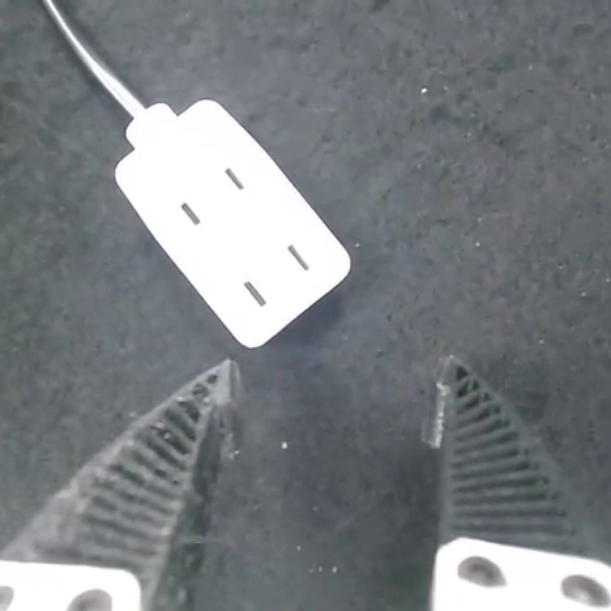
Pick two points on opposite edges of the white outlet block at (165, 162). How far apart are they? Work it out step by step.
Physical size ≈ 2.8 cm
Endpoints: (126, 195), (228, 112)
Size in the image = √((228 − 126)² + (195 − 112)²) = 132 px
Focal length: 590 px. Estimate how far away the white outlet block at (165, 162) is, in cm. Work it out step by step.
Distance from the camera = focal length × physical size ÷ size in the image = 590 × 2.8 ÷ 132 = 12.5 cm
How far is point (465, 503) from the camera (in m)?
0.09
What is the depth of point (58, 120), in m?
0.14
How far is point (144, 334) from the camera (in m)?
0.14
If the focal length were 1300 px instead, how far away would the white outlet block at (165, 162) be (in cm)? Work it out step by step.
Distance from the camera = focal length × physical size ÷ size in the image = 1300 × 2.8 ÷ 132 = 27.6 cm
